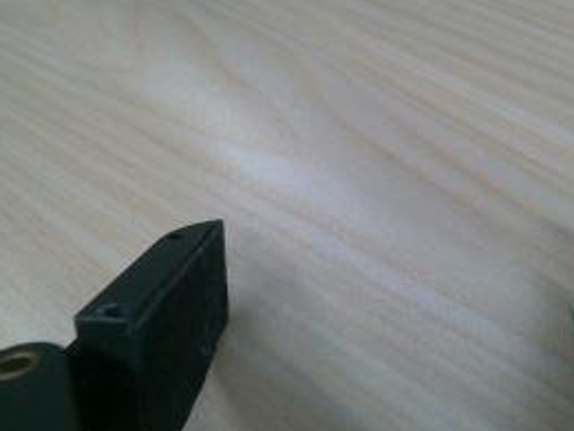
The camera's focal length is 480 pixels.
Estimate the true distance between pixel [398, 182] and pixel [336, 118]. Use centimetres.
Approx. 2.6 centimetres.
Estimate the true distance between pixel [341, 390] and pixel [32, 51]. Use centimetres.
Approx. 13.8 centimetres.
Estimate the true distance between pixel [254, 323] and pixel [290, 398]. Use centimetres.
Approx. 1.8 centimetres.
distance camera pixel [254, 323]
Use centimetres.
Approx. 10.7 centimetres.
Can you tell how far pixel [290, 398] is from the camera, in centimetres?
Approx. 9.8 centimetres.
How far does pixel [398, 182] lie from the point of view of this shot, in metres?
Approx. 0.120 metres.
